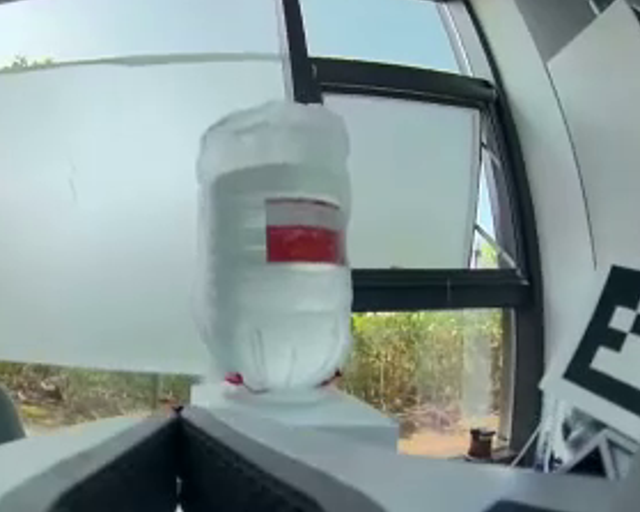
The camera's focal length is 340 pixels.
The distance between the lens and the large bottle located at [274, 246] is 51 cm.
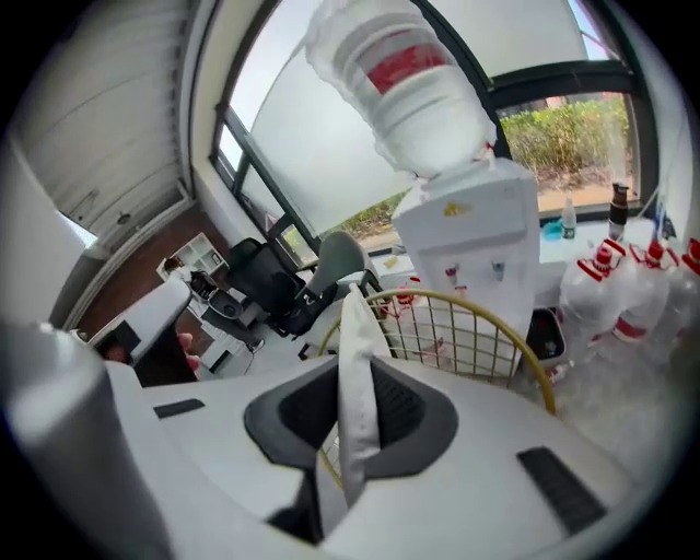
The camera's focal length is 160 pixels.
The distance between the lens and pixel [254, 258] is 131 cm.
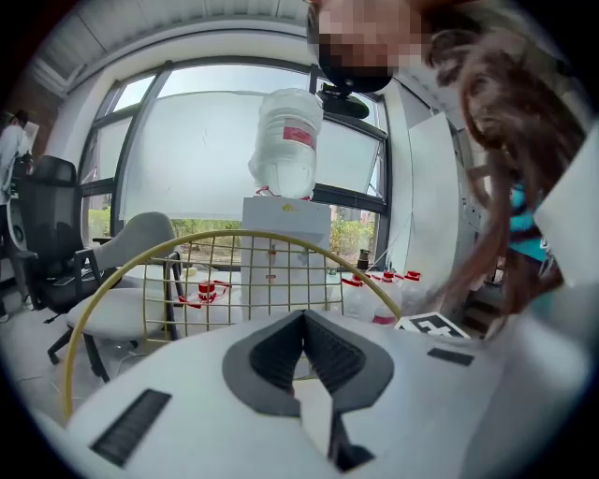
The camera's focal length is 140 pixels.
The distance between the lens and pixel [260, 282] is 46 cm.
